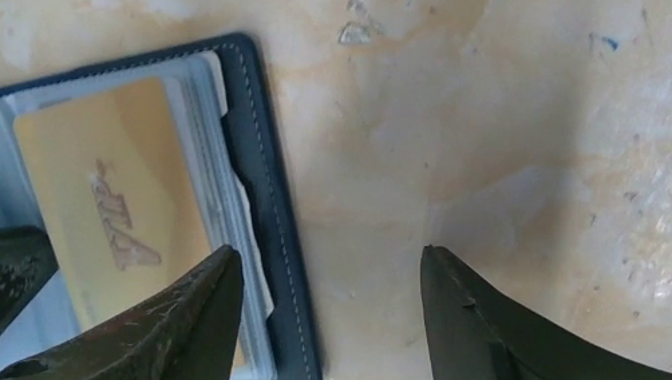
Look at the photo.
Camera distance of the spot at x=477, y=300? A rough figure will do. About 10 cm.
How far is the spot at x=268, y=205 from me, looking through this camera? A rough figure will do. About 16 cm.
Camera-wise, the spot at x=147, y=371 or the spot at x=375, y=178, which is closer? The spot at x=147, y=371.
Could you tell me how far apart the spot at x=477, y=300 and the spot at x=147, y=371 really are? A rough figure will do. About 6 cm.
